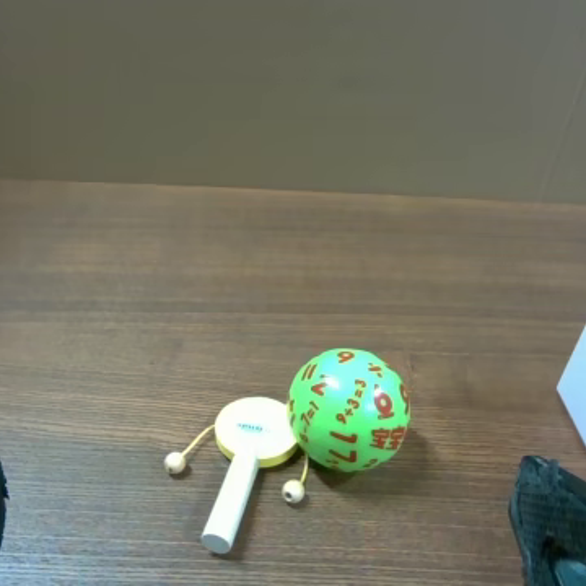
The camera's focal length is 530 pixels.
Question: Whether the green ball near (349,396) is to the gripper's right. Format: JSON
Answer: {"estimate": true}

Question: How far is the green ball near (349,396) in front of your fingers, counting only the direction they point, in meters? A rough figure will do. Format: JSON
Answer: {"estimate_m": 0.14}

